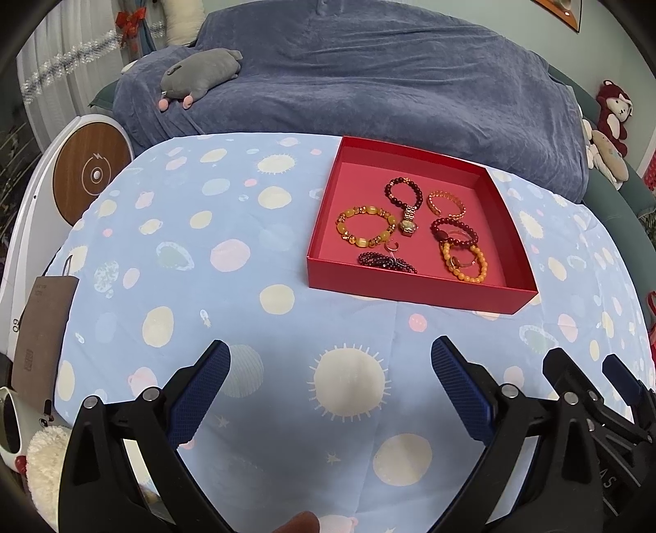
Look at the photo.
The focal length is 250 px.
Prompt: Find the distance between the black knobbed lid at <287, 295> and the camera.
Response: I can't spot any black knobbed lid.

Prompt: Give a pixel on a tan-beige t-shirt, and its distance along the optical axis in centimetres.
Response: I can't find the tan-beige t-shirt in this picture.

Prompt: What's the distance between the spot at pixel <220, 128> and the light blue planet-print cloth at <205, 267>?
Response: Approx. 78.9 cm.

Prompt: Measure the spot at pixel <484, 317> to the spot at pixel <503, 247>, straight line.
Response: Approx. 10.7 cm.

Prompt: Locate a shallow red box with one point.
Response: <414, 297>

Prompt: what is distance between the spot at pixel <483, 335> and the blue-covered sofa at <349, 82>
Response: Approx. 104.1 cm.

